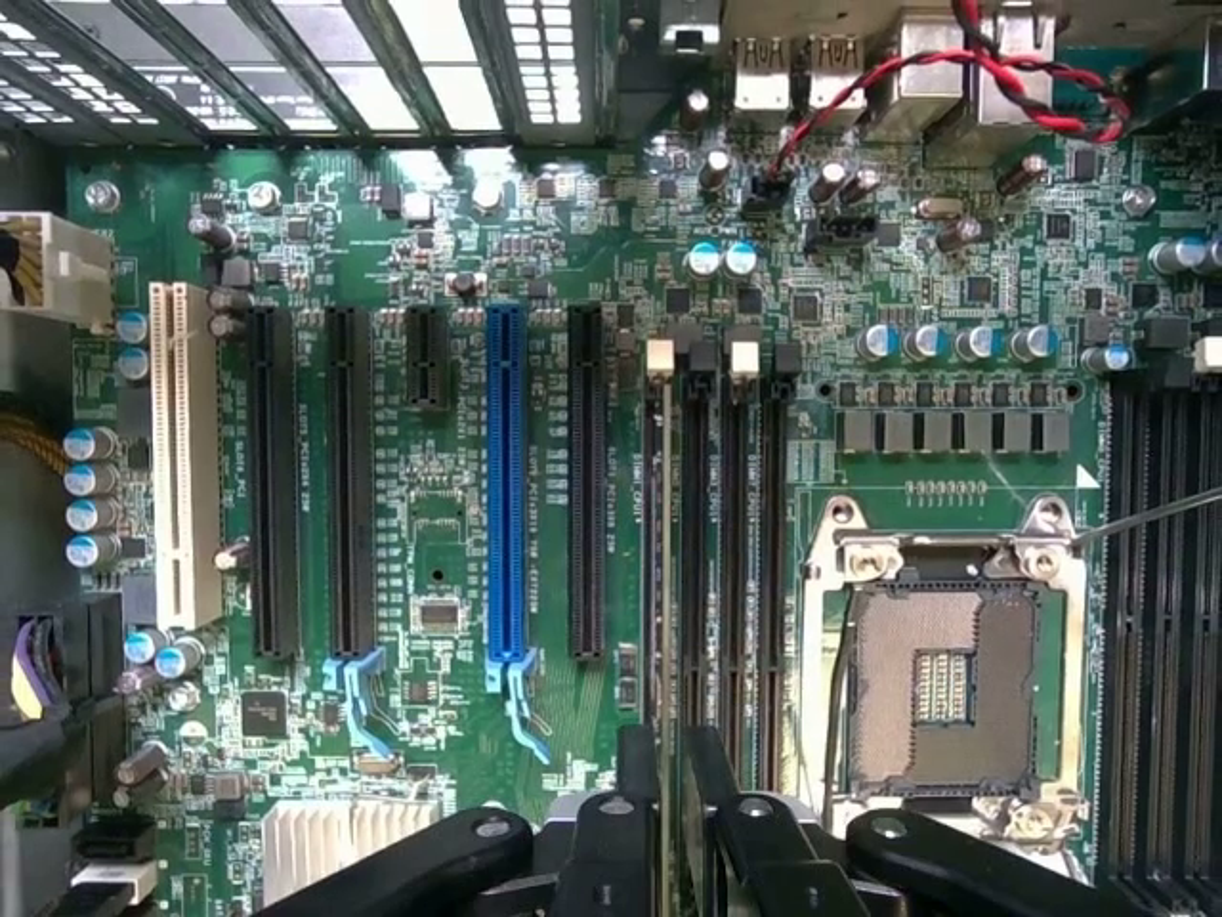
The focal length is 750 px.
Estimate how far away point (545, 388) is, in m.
0.199
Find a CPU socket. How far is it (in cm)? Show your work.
Pixel: (946, 677)
Endpoints: (942, 589), (942, 795)
Apparent span = 795 - 589 = 206 px
Real span ≈ 5.6 cm
Distance = focal length · real span / apparent span = 750 · 5.6 / 206 = 20.4 cm
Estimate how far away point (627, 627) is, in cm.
20.1
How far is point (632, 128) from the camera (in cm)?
19.6
